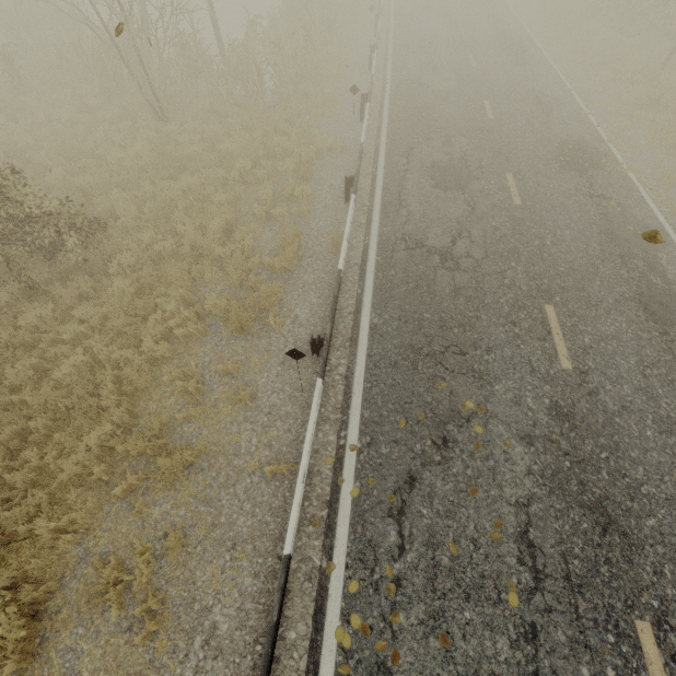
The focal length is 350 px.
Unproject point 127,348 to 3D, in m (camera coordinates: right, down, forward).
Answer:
(-4.23, 0.21, 7.08)

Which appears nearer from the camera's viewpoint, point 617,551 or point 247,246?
point 617,551

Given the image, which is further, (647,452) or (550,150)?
(550,150)

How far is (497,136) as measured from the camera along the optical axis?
11.2 m

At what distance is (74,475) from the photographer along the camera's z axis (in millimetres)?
5380

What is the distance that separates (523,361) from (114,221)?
10.3 meters

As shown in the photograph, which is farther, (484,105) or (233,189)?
(484,105)

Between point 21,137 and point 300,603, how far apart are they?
1597cm

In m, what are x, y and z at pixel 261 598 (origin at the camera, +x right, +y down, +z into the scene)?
(-0.98, 3.36, 4.55)

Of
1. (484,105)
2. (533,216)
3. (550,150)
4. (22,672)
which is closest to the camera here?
(22,672)

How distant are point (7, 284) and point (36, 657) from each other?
650 centimetres

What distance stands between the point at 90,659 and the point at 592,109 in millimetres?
19565

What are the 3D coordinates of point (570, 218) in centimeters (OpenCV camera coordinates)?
(583, -301, 870)

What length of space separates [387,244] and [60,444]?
7.38 metres

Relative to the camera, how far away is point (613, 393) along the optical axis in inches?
231

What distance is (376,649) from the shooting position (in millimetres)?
4090

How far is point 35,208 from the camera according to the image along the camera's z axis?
691 cm

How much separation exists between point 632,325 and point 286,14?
71.6ft

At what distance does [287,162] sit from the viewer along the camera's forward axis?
1006 cm

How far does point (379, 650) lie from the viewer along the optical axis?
4.08 metres

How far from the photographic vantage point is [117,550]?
488 centimetres

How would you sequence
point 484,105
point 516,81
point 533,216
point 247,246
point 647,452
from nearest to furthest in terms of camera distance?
point 647,452 → point 247,246 → point 533,216 → point 484,105 → point 516,81

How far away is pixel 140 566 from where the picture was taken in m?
4.25
